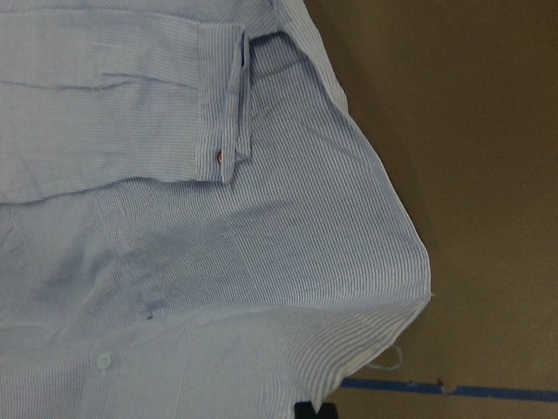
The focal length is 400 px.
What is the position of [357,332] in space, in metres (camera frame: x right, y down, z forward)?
(0.045, 0.072, 0.234)

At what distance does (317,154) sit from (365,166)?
37 mm

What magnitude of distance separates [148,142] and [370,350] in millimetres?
254

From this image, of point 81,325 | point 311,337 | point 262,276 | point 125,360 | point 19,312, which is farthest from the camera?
point 19,312

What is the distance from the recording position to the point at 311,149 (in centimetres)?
30.6

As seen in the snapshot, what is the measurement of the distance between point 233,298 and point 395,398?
6.56 inches

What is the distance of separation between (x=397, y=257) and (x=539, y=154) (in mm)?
117

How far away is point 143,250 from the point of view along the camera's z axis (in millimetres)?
397

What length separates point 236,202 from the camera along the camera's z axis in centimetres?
34.3

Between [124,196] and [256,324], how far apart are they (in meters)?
0.18

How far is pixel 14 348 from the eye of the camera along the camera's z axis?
1.569 ft

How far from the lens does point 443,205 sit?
286 millimetres

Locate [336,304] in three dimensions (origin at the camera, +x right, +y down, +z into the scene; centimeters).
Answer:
(4.7, 7.9, 33.1)

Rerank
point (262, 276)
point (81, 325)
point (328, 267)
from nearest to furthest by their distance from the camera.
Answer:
1. point (328, 267)
2. point (262, 276)
3. point (81, 325)

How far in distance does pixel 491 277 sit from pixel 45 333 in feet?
1.57

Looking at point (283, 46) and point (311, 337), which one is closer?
point (311, 337)

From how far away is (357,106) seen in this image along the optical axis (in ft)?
0.94

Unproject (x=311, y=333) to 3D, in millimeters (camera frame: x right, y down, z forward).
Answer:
(19, 76, 246)

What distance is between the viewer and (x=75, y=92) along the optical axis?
368 millimetres

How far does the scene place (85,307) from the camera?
0.45 meters

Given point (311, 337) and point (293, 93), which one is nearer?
point (311, 337)

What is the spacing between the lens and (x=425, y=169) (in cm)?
28.3

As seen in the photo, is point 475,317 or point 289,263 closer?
point 475,317
